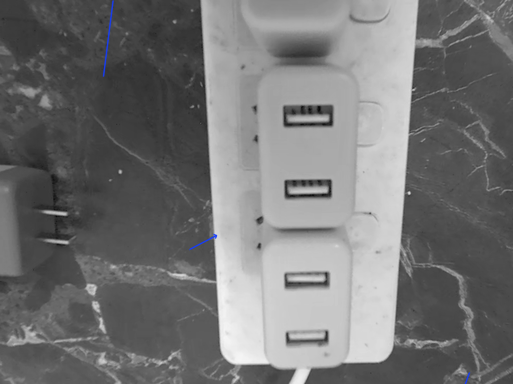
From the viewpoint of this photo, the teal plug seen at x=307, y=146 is nine centimetres away.
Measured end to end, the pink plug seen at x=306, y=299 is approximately four centimetres.
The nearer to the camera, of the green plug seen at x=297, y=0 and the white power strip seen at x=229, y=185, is the green plug.
